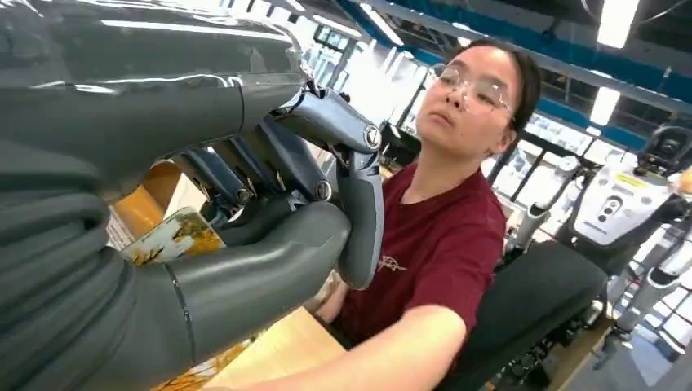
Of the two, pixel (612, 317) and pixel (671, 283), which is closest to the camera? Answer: pixel (671, 283)
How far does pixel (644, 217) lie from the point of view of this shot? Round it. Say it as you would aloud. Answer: one hundred thirty-eight centimetres
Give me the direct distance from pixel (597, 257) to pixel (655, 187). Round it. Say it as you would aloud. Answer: thirty-six centimetres
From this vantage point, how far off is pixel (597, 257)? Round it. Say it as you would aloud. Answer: one hundred fifty-two centimetres
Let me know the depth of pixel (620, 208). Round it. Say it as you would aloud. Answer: one hundred forty-three centimetres
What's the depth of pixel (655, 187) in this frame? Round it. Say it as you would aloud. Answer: one hundred thirty-seven centimetres
